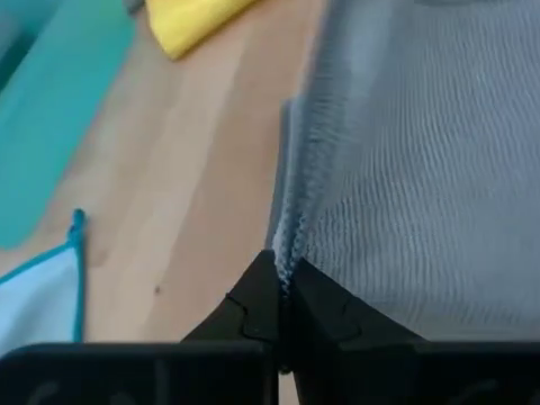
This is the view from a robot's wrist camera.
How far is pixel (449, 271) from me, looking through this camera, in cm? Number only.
13.9
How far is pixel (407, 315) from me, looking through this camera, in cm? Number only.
13.3
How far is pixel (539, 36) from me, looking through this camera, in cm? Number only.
18.6
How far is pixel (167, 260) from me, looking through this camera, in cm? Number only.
20.5
